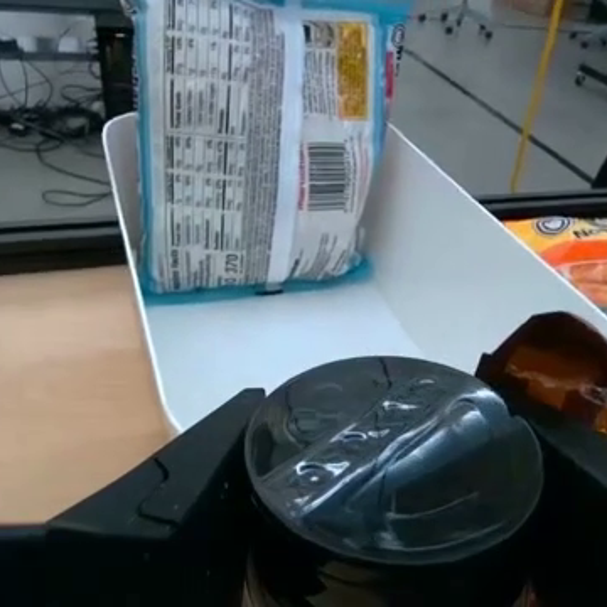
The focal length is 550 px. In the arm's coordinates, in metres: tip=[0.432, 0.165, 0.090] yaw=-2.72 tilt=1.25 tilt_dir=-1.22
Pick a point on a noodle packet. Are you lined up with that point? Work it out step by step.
Noodle packet: at (257, 144)
Spot straight below the gripper: (292, 602)
Gap right in the picture ≈ -0.035 m
Gap up in the picture ≈ 0.145 m
Picture right, in the arm's axes = (cos(yaw), sin(yaw)) = (cos(-2.72), sin(-2.72)) = (-0.912, -0.409)
Picture up, in the arm's axes = (-sin(yaw), cos(yaw)) = (0.409, -0.912)
Move = gap right × picture right + gap up × picture up = -0.035 × (-0.912, -0.409) + 0.145 × (0.409, -0.912) = (0.091, -0.118) m
Goal = tip + move = (0.432, 0.165) + (0.091, -0.118) = (0.523, 0.047) m
Length of the move = √(0.091² + (-0.118)²) = 0.149 m
Lined up (within 0.02 m)? 0.149 ≥ 0.02, so no
